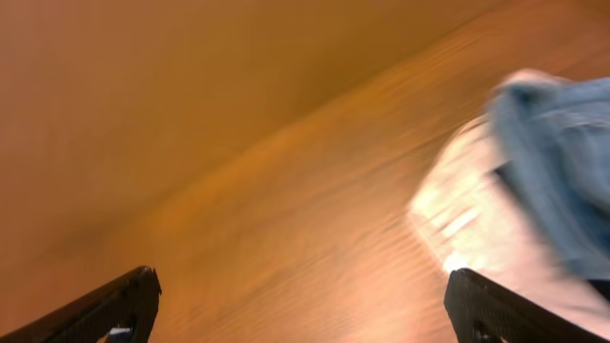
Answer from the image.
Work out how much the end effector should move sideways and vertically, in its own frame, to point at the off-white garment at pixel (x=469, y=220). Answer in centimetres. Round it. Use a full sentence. In the tool frame, pointing the fingers straight at the off-white garment at pixel (x=469, y=220) calls for a shift of 20 centimetres to the right and 14 centimetres down.
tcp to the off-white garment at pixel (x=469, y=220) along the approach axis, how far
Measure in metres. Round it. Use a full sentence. Moving straight along its axis, the tool tip reaches the level of the off-white garment at pixel (x=469, y=220) after 0.24 metres.
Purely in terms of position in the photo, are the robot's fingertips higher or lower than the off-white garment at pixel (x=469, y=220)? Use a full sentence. The robot's fingertips are lower in the photo.
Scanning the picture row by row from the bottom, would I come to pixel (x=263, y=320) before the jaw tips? Yes.
